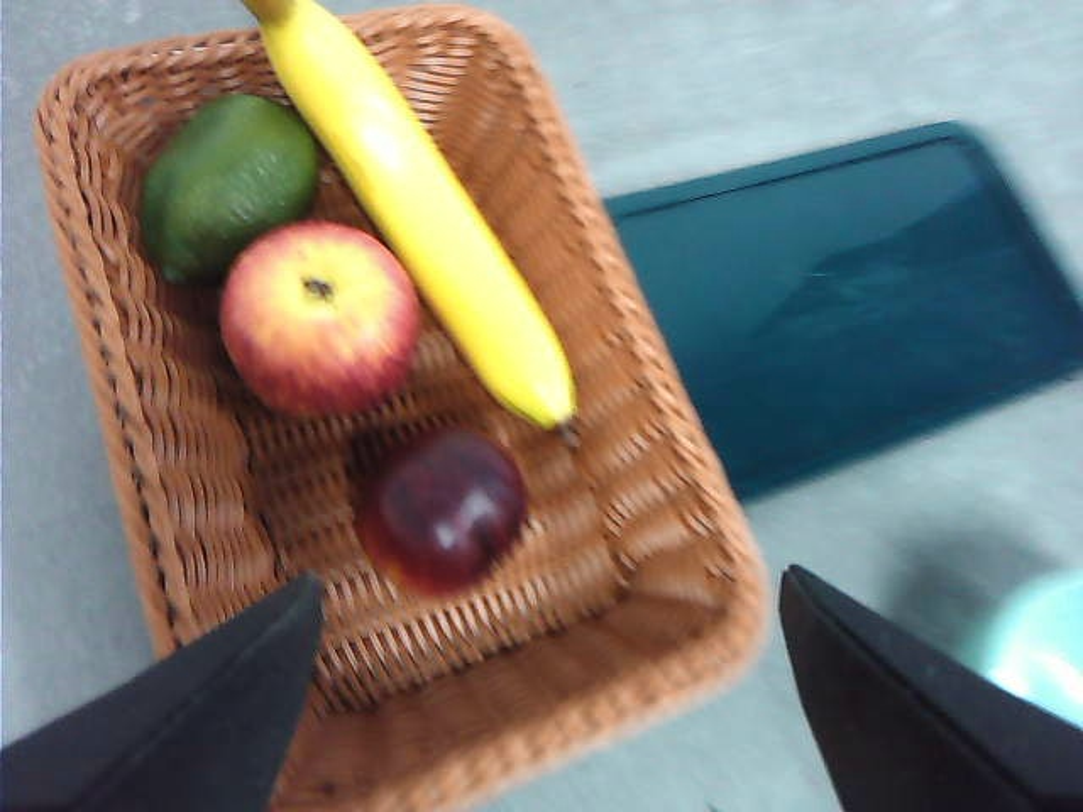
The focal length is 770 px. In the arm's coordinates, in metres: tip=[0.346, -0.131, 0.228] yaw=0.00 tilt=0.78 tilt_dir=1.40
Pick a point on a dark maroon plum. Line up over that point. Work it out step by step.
Dark maroon plum: pixel (445, 508)
Where the gripper would land: (479, 676)
Gap right in the image ≈ -0.016 m
Gap up in the image ≈ 0.049 m
Image right, in the arm's axes = (cos(yaw), sin(yaw)) = (cos(0.00), sin(0.00)) = (1.000, 0.000)
Image up, in the arm's axes = (-sin(yaw), cos(yaw)) = (0.000, 1.000)
Move = gap right × image right + gap up × image up = -0.016 × (1.000, 0.000) + 0.049 × (0.000, 1.000) = (-0.016, 0.049) m
Goal = tip + move = (0.346, -0.131) + (-0.016, 0.049) = (0.330, -0.082) m
Distance to move = √((-0.016)² + 0.049²) = 0.052 m
Lined up to begin with (within 0.02 m)? 0.052 ≥ 0.02, so no
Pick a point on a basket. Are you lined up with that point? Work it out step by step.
Basket: pixel (621, 609)
Where the gripper would land: (479, 676)
Gap right in the image ≈ 0.056 m
Gap up in the image ≈ 0.026 m
Image right, in the arm's axes = (cos(yaw), sin(yaw)) = (cos(0.00), sin(0.00)) = (1.000, 0.000)
Image up, in the arm's axes = (-sin(yaw), cos(yaw)) = (0.000, 1.000)
Move = gap right × image right + gap up × image up = 0.056 × (1.000, 0.000) + 0.026 × (0.000, 1.000) = (0.056, 0.026) m
Goal = tip + move = (0.346, -0.131) + (0.056, 0.026) = (0.402, -0.105) m
Distance to move = √(0.056² + 0.026²) = 0.062 m
Lined up (within 0.02 m)? 0.062 ≥ 0.02, so no
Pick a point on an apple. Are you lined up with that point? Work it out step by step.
Apple: pixel (322, 313)
Where the gripper would land: (479, 676)
Gap right in the image ≈ -0.061 m
Gap up in the image ≈ 0.111 m
Image right, in the arm's axes = (cos(yaw), sin(yaw)) = (cos(0.00), sin(0.00)) = (1.000, 0.000)
Image up, in the arm's axes = (-sin(yaw), cos(yaw)) = (0.000, 1.000)
Move = gap right × image right + gap up × image up = -0.061 × (1.000, 0.000) + 0.111 × (0.000, 1.000) = (-0.061, 0.111) m
Goal = tip + move = (0.346, -0.131) + (-0.061, 0.111) = (0.285, -0.020) m
Distance to move = √((-0.061)² + 0.111²) = 0.127 m
Lined up (within 0.02 m)? 0.127 ≥ 0.02, so no
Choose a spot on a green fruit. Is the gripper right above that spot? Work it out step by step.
Green fruit: pixel (234, 176)
Where the gripper would land: (479, 676)
Gap right in the image ≈ -0.099 m
Gap up in the image ≈ 0.170 m
Image right, in the arm's axes = (cos(yaw), sin(yaw)) = (cos(0.00), sin(0.00)) = (1.000, 0.000)
Image up, in the arm's axes = (-sin(yaw), cos(yaw)) = (0.000, 1.000)
Move = gap right × image right + gap up × image up = -0.099 × (1.000, 0.000) + 0.170 × (0.000, 1.000) = (-0.099, 0.170) m
Goal = tip + move = (0.346, -0.131) + (-0.099, 0.170) = (0.247, 0.039) m
Distance to move = √((-0.099)² + 0.170²) = 0.197 m
Lined up (within 0.02 m)? 0.197 ≥ 0.02, so no
